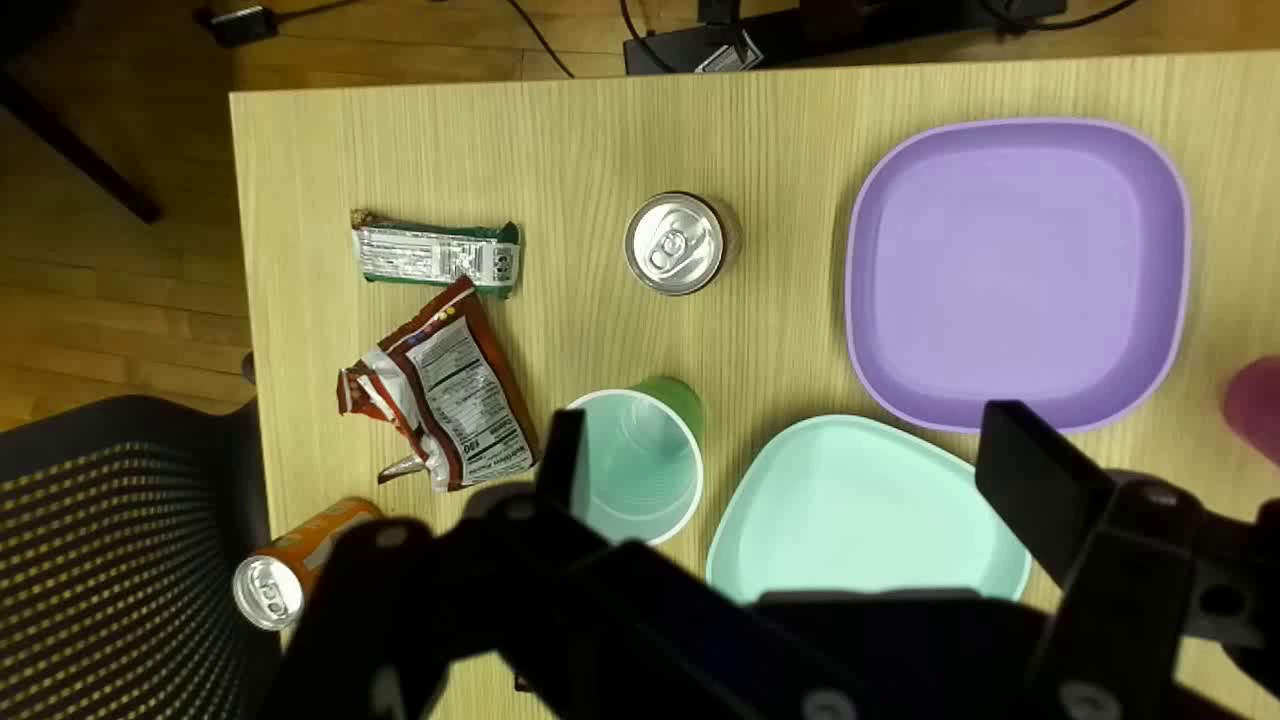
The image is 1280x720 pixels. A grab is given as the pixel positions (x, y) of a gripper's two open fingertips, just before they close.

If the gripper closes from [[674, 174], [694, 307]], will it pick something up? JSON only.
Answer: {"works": true}

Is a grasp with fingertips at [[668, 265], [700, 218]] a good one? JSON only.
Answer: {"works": false, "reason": "too_narrow"}

